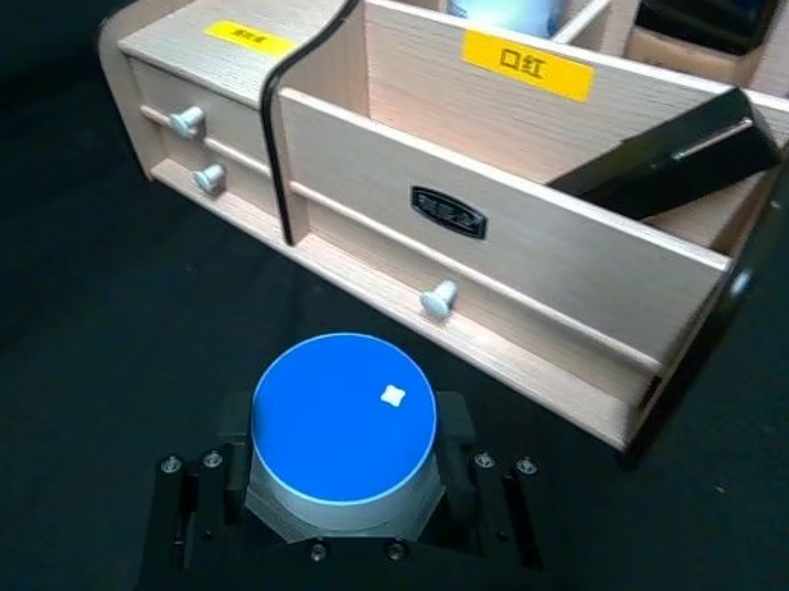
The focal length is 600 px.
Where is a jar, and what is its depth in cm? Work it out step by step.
Pixel: (343, 424)
Endpoints: (252, 434), (433, 434)
Size in the image = 433 - 252 = 181 px
Physical size: about 4.5 cm
Distance from the camera = focal length * physical size / size in the image = 600 * 4.5 / 181 = 14.9 cm
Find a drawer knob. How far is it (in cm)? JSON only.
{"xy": [437, 302], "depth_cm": 23.0}
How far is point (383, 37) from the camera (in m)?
0.255
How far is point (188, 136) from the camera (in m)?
0.285
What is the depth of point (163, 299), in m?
0.283
